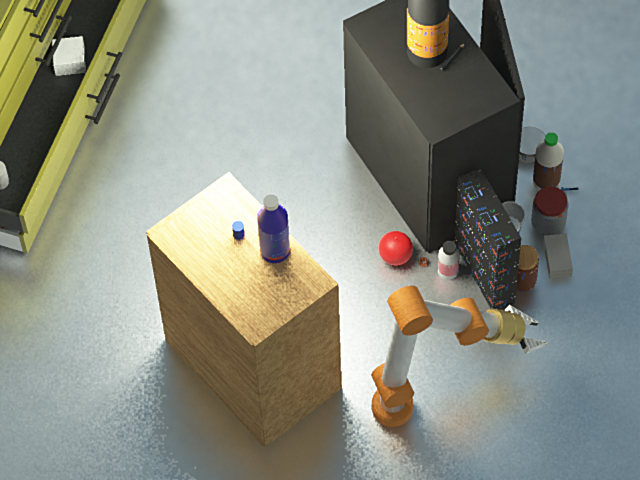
(1) For this image, determine the depth of the bottle at x=448, y=261. I need it in m. Return JSON.
Solution: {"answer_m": 5.11}
(2) How far away from the viewer does point x=449, y=244 sit? I need it in m. Return JSON.
Solution: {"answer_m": 5.09}
(3) What's the depth to the jar at x=549, y=211? I need it in m. Return JSON.
Solution: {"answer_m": 5.14}
(4) Judging from the image, how far is point x=3, y=117 from the jar at x=549, y=211? I need it in m. Return JSON.
Solution: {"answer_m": 1.26}
(5) Let me know the depth of point x=352, y=126. I need it in m. Return JSON.
Solution: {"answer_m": 5.29}
(6) I want to know how far the bottle at x=448, y=261 is from point x=377, y=18. I need it in m. Return JSON.
Solution: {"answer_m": 0.57}
(7) What is the depth value of point x=297, y=398? I need it in m. Return JSON.
Solution: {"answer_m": 4.90}
